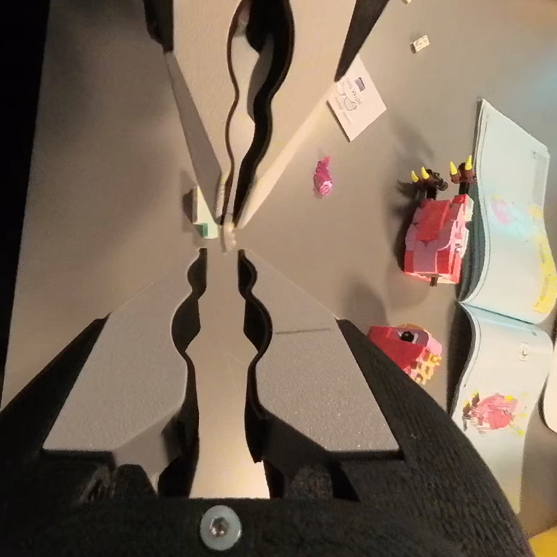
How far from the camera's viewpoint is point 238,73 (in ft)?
0.72

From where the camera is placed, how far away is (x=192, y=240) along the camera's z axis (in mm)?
201

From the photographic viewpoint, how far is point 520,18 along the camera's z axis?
421mm

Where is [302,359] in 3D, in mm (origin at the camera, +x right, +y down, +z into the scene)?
(5, 19, 85)

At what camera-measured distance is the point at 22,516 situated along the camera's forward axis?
0.05m

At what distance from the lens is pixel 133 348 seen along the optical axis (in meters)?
0.08

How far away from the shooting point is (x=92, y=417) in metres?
0.07

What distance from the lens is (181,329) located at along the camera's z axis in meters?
0.10

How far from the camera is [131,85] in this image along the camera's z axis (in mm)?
185

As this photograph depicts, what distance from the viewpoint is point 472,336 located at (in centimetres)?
35.4

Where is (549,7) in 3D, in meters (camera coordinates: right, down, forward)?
(0.295, -0.305, 0.456)

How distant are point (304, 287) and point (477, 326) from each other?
173 millimetres

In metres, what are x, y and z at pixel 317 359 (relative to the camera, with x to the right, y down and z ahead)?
(0.008, 0.019, 0.085)

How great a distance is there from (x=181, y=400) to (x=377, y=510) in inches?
1.55

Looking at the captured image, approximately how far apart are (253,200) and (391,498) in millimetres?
110
